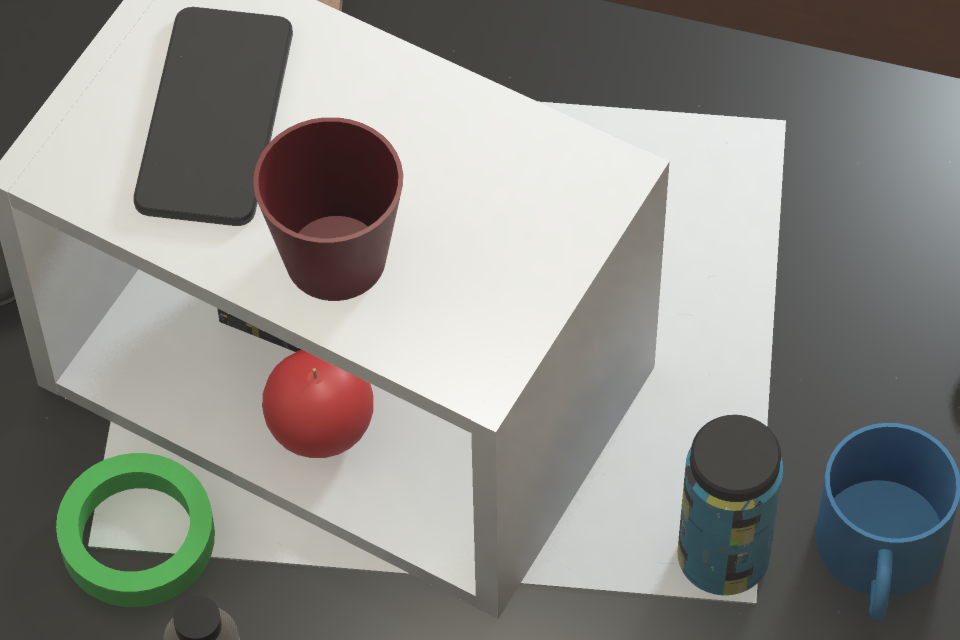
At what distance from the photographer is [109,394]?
7.282ft

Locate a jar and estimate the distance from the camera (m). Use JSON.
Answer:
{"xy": [729, 504], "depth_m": 2.041}

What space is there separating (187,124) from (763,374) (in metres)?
0.469

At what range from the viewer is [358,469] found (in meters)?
2.187

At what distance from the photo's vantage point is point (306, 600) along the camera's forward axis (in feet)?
7.081

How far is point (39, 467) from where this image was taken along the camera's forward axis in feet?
7.259

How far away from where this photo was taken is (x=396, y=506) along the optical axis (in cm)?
217.2

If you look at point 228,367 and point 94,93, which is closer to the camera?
point 94,93

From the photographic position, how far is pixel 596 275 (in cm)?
197.9

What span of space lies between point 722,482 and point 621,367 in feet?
0.505

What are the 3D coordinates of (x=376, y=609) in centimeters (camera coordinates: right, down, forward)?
(-7.0, 19.6, 215.4)

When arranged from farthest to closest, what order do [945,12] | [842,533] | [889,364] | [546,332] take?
[945,12] → [889,364] → [842,533] → [546,332]

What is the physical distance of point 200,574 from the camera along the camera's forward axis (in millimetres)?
2166

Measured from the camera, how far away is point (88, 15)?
241.1 cm

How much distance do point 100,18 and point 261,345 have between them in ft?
1.074

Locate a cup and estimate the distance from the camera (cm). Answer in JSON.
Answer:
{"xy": [330, 200], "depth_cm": 198.7}

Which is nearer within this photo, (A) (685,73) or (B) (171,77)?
(B) (171,77)

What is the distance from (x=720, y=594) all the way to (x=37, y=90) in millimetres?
649

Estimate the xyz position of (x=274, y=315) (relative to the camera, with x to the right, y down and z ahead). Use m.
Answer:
(-0.127, -0.003, 1.966)
